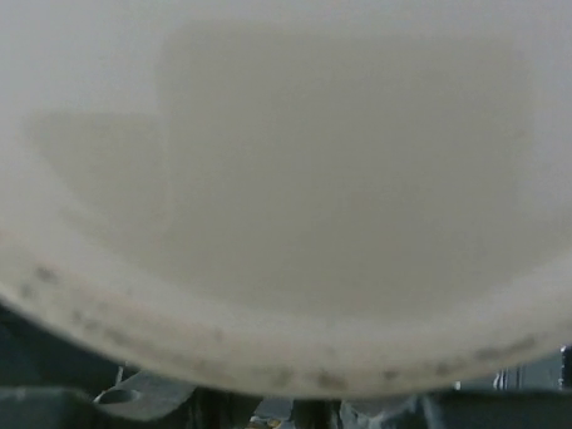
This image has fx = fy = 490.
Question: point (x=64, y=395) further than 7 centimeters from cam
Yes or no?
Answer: no

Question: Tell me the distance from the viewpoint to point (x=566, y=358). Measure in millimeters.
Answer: about 399 millimeters

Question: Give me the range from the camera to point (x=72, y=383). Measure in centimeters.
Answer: about 87.3 centimeters

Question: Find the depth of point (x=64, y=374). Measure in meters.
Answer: about 0.876 meters

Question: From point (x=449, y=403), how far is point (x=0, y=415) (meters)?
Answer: about 0.030 meters

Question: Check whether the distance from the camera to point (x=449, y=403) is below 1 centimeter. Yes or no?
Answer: no

